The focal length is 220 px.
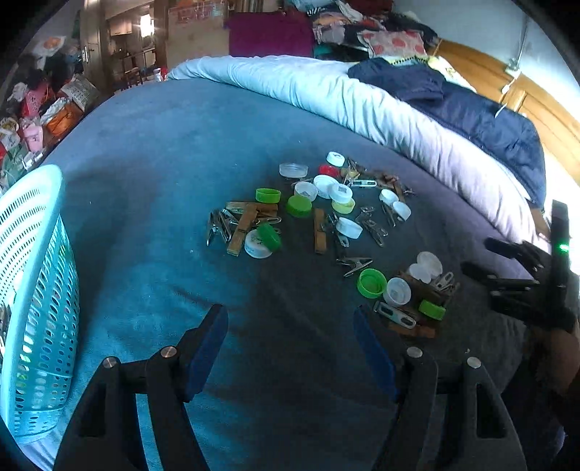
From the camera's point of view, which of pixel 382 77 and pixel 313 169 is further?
pixel 382 77

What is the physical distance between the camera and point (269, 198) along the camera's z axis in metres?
0.25

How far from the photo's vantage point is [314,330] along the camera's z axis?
17.9 centimetres

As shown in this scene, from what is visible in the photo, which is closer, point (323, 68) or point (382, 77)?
point (382, 77)

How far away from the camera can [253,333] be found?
0.561 feet

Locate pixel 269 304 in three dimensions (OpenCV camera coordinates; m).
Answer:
(-0.018, 0.049, 0.189)

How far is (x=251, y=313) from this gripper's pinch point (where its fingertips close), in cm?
6.4

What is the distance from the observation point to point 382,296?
205 millimetres

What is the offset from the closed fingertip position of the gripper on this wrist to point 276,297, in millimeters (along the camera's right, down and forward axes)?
(-12, 9, 63)

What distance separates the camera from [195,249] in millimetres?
211

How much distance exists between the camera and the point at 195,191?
26.7 centimetres

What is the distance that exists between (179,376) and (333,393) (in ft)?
0.43

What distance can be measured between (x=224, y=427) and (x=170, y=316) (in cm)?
10.3

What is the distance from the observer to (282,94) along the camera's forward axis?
1.628ft

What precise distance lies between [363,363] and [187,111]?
2.075 ft

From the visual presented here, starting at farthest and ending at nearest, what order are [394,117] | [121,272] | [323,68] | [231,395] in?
[323,68], [394,117], [121,272], [231,395]

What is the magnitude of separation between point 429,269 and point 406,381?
0.729ft

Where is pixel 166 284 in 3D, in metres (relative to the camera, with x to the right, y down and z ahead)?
(-0.116, 0.034, 0.183)

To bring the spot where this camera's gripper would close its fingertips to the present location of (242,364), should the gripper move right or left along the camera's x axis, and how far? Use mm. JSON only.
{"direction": "left", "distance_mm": 37}

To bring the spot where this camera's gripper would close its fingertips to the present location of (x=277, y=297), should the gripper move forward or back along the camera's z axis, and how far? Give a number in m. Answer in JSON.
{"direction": "forward", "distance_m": 0.063}

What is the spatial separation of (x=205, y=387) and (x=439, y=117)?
72.3cm

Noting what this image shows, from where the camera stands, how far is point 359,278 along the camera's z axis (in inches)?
8.18

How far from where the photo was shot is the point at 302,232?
0.802 feet

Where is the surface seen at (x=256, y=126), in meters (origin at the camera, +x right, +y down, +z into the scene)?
(-0.068, -0.251, 0.404)

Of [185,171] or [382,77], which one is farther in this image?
[382,77]

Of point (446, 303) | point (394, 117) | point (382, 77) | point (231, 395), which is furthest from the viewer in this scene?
point (382, 77)

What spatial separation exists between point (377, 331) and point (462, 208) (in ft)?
1.32
